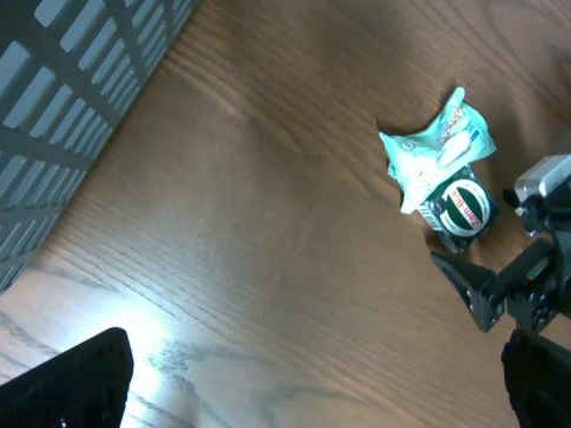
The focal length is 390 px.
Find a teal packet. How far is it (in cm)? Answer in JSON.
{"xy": [432, 153], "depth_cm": 35.3}
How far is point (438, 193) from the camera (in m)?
0.368
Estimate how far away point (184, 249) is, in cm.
33.7
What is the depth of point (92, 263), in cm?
32.0
